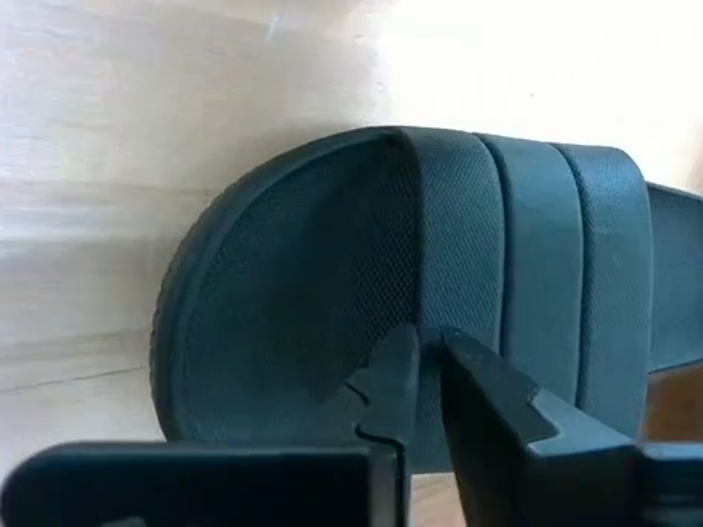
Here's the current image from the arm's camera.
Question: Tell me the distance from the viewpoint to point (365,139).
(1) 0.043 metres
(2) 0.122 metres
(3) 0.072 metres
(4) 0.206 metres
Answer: (2)

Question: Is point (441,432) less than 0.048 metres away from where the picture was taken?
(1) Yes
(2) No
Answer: (2)

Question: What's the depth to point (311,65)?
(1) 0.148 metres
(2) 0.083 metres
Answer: (1)

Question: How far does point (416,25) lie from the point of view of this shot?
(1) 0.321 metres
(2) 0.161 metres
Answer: (2)

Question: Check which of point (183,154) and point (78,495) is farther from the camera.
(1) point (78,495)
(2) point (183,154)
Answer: (2)

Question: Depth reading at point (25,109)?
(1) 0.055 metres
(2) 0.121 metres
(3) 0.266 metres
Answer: (2)

